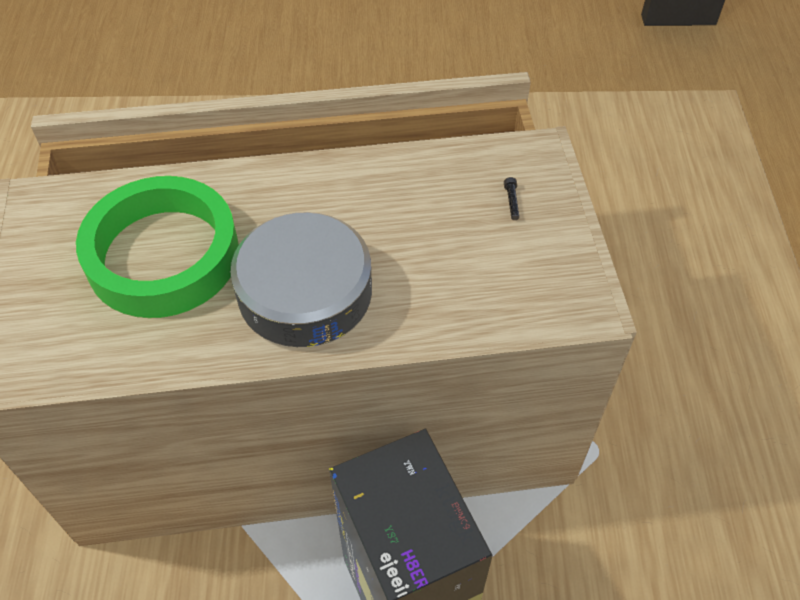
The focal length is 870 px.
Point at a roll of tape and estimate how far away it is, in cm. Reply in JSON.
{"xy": [137, 208], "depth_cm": 57.9}
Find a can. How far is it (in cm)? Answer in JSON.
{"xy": [302, 279], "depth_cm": 51.4}
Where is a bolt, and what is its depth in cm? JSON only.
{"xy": [512, 197], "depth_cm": 58.9}
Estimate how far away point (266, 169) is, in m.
0.614
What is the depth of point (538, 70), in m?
2.429
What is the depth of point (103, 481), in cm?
59.6
